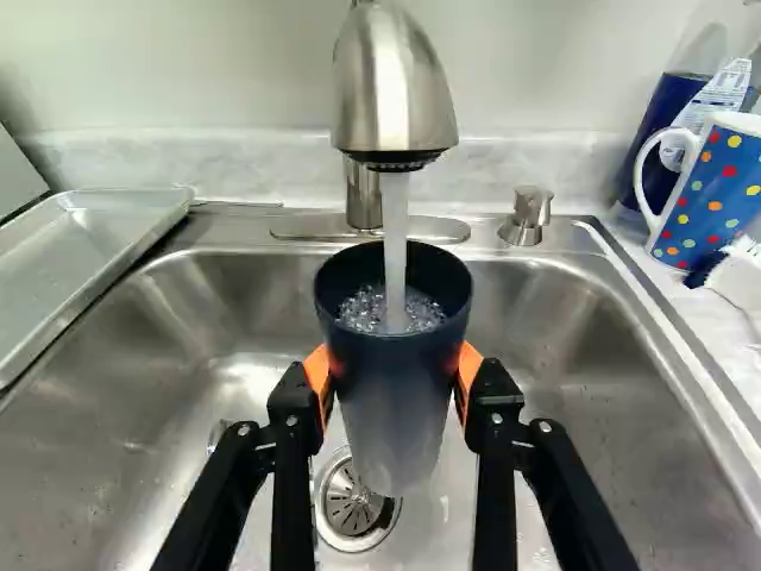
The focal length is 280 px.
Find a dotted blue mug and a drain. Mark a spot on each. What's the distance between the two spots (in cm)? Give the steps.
Dotted blue mug: pixel (715, 201), depth ≈ 25.8 cm
Drain: pixel (354, 518), depth ≈ 33.9 cm
Offset in the image plane ≈ 49.8 cm
Depth offset = 33.9 − 25.8 = 8.1 cm
Straight-line distance = √(offset in the image plane² + depth offset²) = √(49.8² + 8.1²) = 50.5 cm
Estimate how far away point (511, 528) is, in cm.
8.5
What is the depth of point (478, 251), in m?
0.342
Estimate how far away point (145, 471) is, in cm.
33.0
